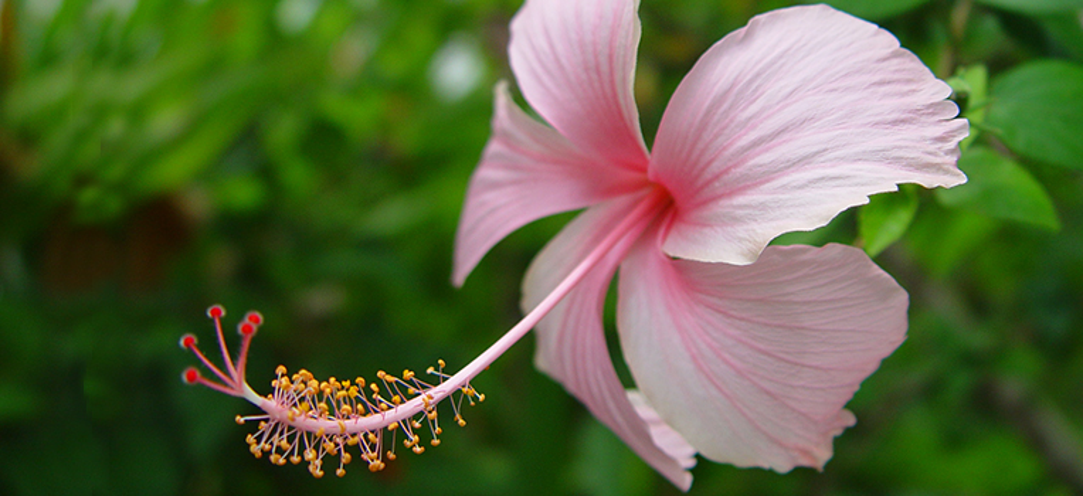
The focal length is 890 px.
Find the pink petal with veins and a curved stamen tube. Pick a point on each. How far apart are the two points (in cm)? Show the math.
Pink petal with veins: at (587, 332), depth: about 16.2 cm
Curved stamen tube: at (389, 406), depth: about 14.4 cm
Gap in the image plane: about 3.5 cm
Depth gap = 16.2 - 14.4 = 1.8 cm
Straight-line distance = sqrt(gap in the image plane^2 + depth gap^2) = sqrt(3.5^2 + 1.8^2) = 3.9 cm
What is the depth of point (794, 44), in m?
0.128
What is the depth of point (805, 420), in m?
0.136
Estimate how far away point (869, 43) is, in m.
0.123
